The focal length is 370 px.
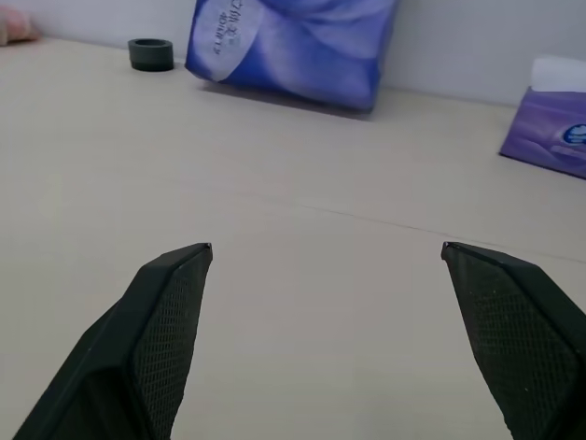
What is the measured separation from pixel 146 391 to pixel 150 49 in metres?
0.55

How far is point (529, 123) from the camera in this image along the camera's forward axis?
36.8 cm

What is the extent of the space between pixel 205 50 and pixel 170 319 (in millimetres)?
433

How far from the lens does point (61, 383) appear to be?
0.06 meters

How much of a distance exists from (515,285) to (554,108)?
37.8 cm

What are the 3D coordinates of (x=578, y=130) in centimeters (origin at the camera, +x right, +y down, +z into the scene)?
(27.2, -8.5, 34.8)

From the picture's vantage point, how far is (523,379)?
6.9 cm

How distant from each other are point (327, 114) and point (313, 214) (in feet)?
0.76

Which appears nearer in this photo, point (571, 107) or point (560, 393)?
point (560, 393)

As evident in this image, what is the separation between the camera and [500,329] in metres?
0.08

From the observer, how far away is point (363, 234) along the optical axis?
0.23 m

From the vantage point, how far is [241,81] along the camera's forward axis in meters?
0.44

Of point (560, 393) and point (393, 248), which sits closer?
point (560, 393)

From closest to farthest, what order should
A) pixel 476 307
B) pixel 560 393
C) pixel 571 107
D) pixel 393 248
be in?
pixel 560 393 → pixel 476 307 → pixel 393 248 → pixel 571 107

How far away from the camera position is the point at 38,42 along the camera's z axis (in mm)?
609

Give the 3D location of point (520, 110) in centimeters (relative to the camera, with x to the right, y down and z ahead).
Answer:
(23.2, -11.2, 37.3)

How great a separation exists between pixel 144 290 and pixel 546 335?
0.07 metres

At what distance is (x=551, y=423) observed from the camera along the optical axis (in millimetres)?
62

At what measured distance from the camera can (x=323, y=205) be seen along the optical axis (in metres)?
0.26

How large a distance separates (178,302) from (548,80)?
45.7 cm

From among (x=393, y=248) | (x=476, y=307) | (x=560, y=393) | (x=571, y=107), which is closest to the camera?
(x=560, y=393)

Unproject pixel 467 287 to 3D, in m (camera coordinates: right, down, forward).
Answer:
(0.044, 0.017, 0.092)

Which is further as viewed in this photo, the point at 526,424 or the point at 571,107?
the point at 571,107
